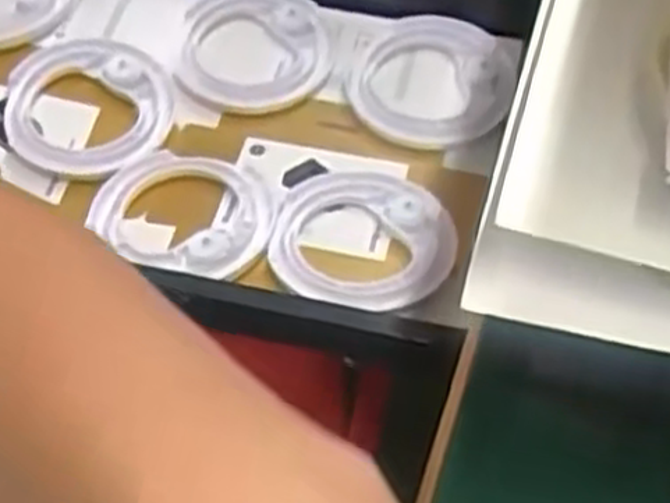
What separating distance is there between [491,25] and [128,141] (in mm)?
317

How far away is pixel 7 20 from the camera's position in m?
0.85

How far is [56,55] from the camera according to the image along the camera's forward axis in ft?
2.66

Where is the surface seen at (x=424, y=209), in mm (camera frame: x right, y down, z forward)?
(65, -29, 725)

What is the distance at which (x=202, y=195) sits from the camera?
2.471 ft

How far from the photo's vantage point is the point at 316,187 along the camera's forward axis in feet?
2.47

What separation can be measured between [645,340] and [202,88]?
0.58 m

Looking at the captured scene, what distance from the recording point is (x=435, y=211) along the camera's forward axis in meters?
0.73

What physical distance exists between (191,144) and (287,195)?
0.10m

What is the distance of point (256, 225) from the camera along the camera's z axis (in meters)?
0.72

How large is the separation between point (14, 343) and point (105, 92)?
0.57 metres

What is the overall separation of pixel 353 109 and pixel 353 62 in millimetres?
52

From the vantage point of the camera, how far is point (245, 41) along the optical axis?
84.9 cm

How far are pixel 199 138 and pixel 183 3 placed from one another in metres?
0.14

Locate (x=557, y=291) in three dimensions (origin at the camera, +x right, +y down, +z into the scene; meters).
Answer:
(0.063, 0.012, 0.281)

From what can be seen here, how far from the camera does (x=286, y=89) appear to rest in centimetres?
80.6

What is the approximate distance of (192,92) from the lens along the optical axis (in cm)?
80.4

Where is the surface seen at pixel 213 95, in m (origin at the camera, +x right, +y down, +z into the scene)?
(-0.098, -0.123, 0.802)
